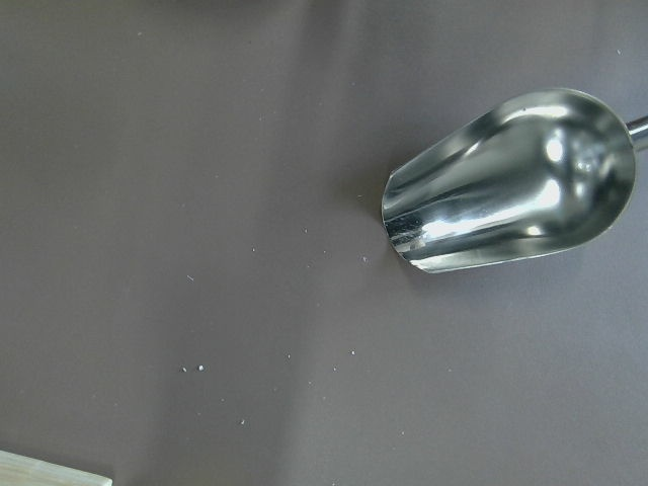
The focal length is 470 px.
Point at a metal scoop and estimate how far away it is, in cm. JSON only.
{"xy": [528, 182], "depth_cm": 29.4}
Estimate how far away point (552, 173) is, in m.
0.292
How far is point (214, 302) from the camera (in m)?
0.317
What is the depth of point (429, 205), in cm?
30.4
